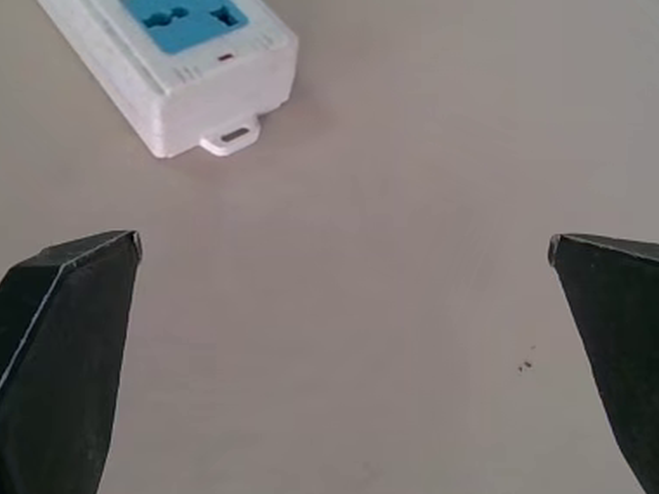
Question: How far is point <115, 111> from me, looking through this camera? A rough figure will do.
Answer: About 0.24 meters.

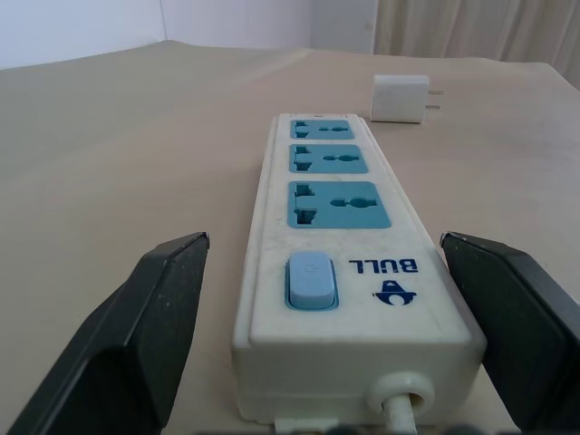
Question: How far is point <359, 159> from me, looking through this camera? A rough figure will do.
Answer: About 0.16 meters.

